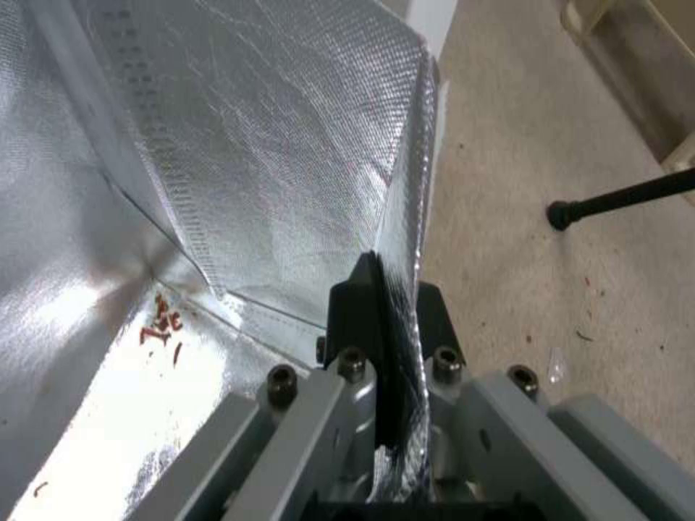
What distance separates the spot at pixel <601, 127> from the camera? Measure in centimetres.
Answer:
51.4 centimetres
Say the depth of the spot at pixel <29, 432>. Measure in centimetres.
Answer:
24.6 centimetres
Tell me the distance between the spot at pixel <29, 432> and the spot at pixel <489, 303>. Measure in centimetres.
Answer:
39.7 centimetres
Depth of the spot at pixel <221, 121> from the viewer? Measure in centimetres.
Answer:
15.9 centimetres
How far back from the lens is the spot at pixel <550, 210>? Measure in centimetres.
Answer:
42.7 centimetres
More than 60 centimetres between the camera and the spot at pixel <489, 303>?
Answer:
no
